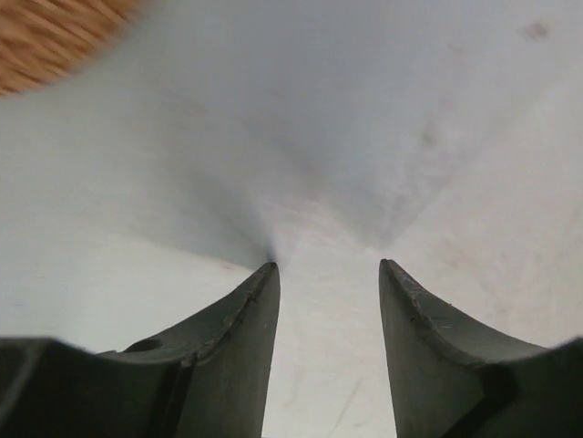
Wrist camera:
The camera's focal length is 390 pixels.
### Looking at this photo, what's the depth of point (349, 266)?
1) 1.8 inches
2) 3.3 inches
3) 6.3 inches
3) 6.3 inches

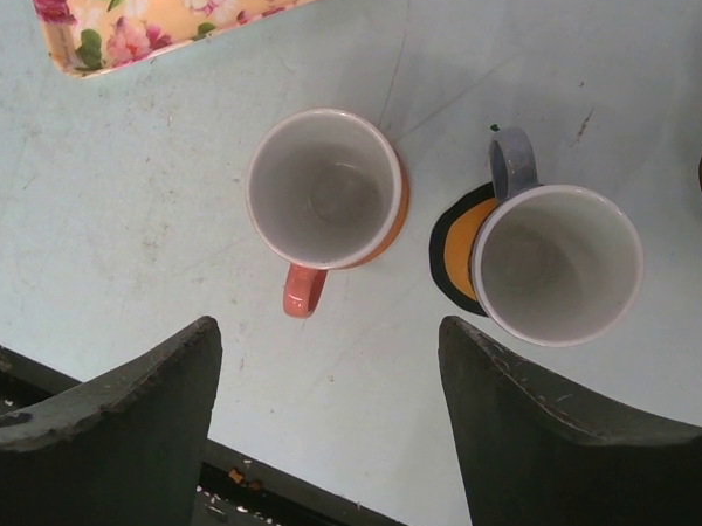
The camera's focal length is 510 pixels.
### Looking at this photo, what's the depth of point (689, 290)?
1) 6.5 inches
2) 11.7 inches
2) 11.7 inches

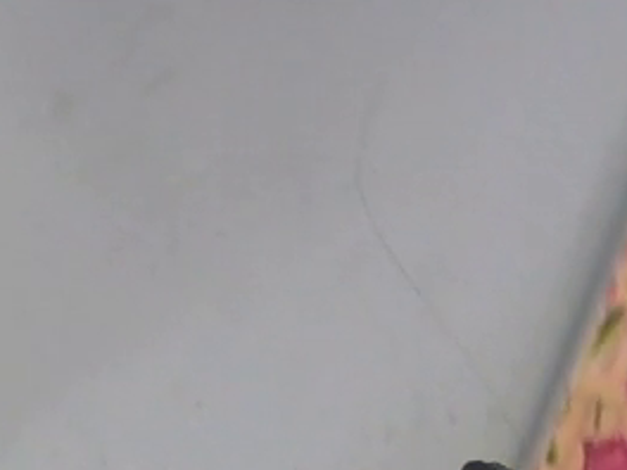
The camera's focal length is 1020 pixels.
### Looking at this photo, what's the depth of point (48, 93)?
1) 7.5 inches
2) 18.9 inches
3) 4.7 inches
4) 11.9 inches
4) 11.9 inches

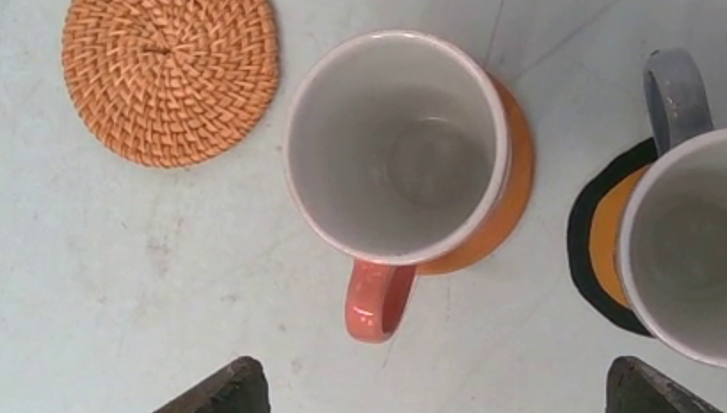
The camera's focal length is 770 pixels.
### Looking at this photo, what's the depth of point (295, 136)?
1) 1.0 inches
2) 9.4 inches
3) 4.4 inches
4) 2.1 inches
2) 9.4 inches

